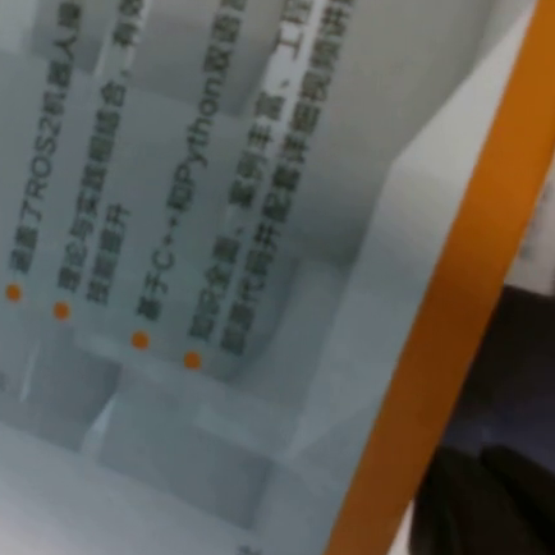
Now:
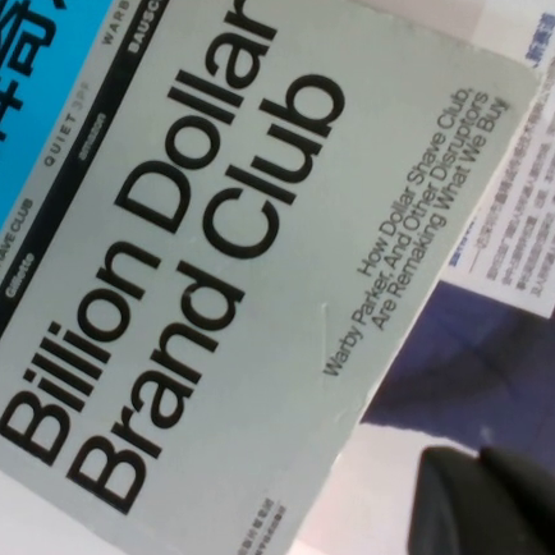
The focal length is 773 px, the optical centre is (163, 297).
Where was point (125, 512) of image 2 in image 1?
out of view
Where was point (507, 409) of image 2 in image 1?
[471, 438]
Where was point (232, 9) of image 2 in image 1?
out of view
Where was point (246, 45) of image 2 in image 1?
out of view
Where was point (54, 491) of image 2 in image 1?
out of view
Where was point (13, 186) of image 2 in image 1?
out of view
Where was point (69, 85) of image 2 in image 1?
out of view
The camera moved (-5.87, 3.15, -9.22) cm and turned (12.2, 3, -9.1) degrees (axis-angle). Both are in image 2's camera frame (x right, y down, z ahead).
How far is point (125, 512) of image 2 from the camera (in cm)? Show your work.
Match in image 1: out of view, so can't triangulate
Estimated depth ≈ 22.9 cm
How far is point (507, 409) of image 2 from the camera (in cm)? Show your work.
Match in image 1: (471, 438)
Lens distortion: small
With the camera's turn undone = (471, 438) rotated by (-12.2, -3, 9.1) degrees = (404, 660)
Shift in y = 660 − 409 = 251 px
Pixels from centre = 660 − 297 = 363 px
Depth = (focal length × move down − pixels from centre × move ahead) / shift = (773 × 3.15 − 363 × (-9.22)) / 251 = (2434.95 − (-3346.86)) / 251 = 5781.81 / 251 = 23.0 cm
